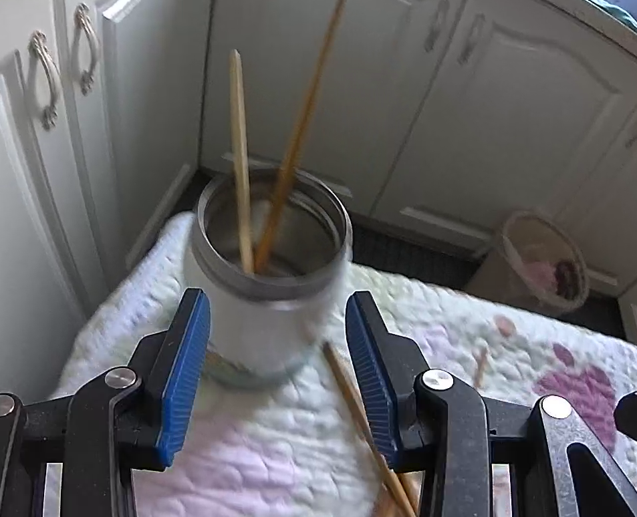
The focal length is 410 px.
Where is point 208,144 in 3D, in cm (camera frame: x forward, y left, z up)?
(95.5, 26.7, 27.7)

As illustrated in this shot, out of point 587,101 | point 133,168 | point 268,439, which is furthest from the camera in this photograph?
point 587,101

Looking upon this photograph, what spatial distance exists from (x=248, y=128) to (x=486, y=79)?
0.535 meters

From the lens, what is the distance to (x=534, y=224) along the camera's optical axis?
929 mm

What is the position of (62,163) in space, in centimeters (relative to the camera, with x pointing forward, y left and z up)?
(39.6, 29.1, 10.3)

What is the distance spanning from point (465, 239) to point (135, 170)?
807 millimetres

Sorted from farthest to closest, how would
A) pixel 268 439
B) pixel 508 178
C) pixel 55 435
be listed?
pixel 508 178 > pixel 268 439 > pixel 55 435

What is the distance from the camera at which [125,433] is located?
71mm

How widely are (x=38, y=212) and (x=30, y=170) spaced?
2.25 inches

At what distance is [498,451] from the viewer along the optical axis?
0.068 metres

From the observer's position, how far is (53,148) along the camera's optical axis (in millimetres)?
368

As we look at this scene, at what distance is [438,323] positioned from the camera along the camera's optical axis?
13.69 inches

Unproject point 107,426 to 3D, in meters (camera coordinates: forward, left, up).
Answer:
(0.068, 0.039, -0.034)

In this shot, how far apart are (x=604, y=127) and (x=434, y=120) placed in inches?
15.82

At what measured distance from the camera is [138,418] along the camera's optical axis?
0.076 m

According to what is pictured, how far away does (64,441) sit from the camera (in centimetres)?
6.7

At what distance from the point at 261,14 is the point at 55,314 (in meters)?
0.634

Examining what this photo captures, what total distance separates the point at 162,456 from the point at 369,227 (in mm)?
1036

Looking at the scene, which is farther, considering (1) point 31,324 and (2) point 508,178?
(2) point 508,178

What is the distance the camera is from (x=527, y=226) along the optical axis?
0.929 metres

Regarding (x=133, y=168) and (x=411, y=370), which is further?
(x=133, y=168)

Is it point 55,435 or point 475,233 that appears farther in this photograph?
point 475,233

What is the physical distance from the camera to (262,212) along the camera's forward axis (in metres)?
0.236
